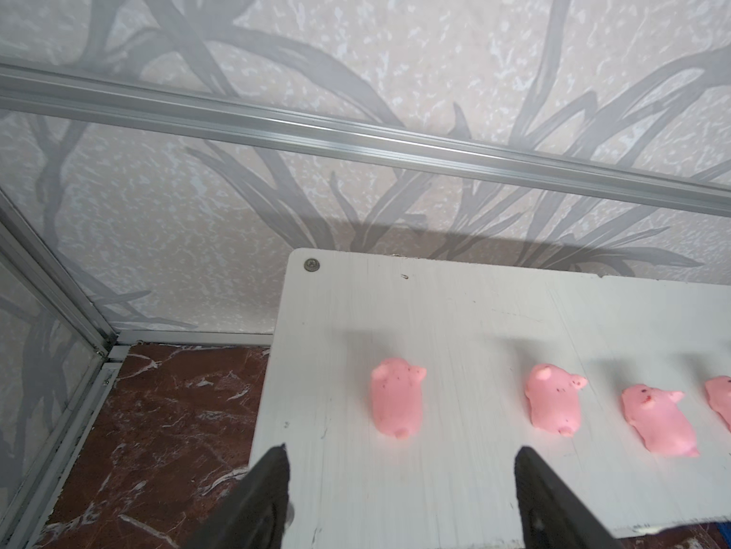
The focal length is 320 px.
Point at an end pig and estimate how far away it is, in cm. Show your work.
Pixel: (397, 398)
Edge pixels: (369, 395), (422, 400)
Size in the image = √((422 − 369)² + (400 − 395)²) = 53 px
Actual size ≈ 3.2 cm
Distance = focal length × actual size / size in the image = 320 × 3.2 / 53 = 19.3 cm
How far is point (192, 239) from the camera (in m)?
0.446
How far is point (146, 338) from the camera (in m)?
0.566
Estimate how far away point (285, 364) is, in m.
0.210
